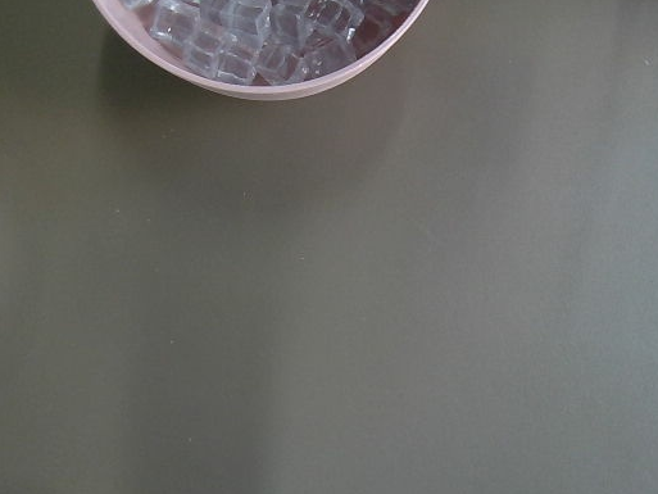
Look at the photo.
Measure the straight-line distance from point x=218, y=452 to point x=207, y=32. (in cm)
26.1
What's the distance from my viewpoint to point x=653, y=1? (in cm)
40.2
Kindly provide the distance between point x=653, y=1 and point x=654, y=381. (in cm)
25.8
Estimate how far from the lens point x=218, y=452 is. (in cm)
38.5
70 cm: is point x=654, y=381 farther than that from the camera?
No.
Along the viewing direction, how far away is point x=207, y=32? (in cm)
35.2
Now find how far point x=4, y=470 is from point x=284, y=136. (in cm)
28.2
